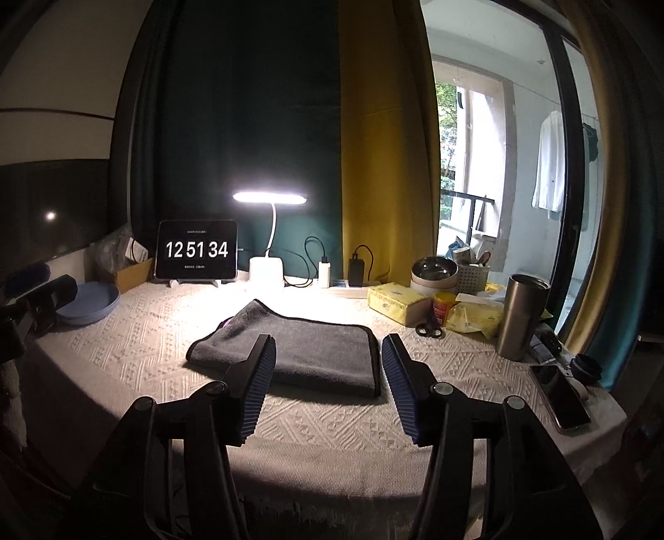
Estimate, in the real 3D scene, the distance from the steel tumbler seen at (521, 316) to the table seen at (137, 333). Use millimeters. 714 mm.
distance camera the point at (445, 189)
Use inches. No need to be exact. 91 in.
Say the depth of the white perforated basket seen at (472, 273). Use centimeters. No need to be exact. 58 cm.
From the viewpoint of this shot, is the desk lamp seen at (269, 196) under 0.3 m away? No.
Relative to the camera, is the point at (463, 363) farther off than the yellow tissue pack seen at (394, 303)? No.
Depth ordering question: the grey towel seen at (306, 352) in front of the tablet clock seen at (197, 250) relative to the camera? Yes.
